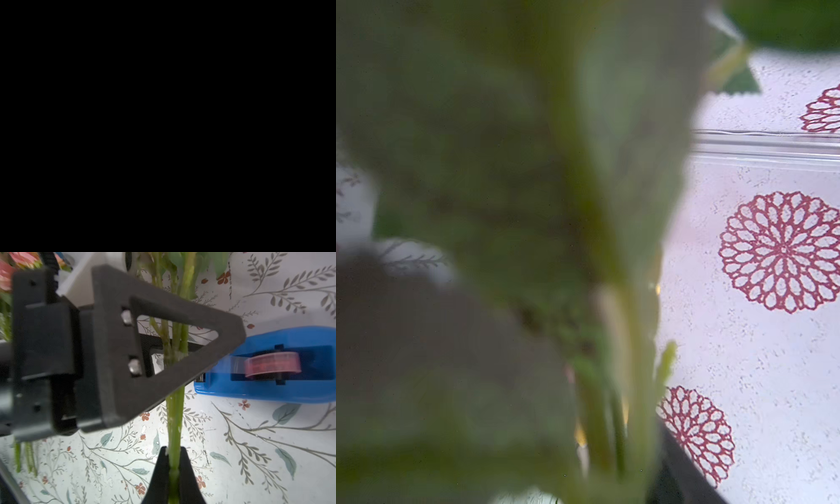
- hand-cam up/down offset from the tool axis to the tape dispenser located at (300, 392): 3.2 centimeters up
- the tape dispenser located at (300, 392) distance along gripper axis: 2.5 centimeters
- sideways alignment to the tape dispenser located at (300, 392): 9.2 centimeters right
